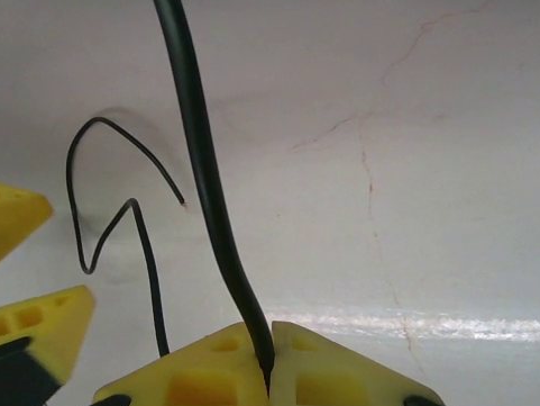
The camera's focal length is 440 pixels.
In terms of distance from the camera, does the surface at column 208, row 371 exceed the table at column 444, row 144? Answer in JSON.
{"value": false}

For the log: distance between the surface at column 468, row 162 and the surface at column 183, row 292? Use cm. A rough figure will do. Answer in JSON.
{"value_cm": 18}

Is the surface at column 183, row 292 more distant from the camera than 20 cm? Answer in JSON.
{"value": true}

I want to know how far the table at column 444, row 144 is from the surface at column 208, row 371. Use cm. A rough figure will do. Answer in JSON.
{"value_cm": 16}

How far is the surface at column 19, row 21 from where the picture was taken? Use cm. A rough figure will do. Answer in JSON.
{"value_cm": 28}

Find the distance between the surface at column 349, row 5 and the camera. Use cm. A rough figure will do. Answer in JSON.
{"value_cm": 20}

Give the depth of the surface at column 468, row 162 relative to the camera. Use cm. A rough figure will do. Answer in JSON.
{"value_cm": 19}

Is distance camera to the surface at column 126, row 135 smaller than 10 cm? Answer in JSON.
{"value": false}

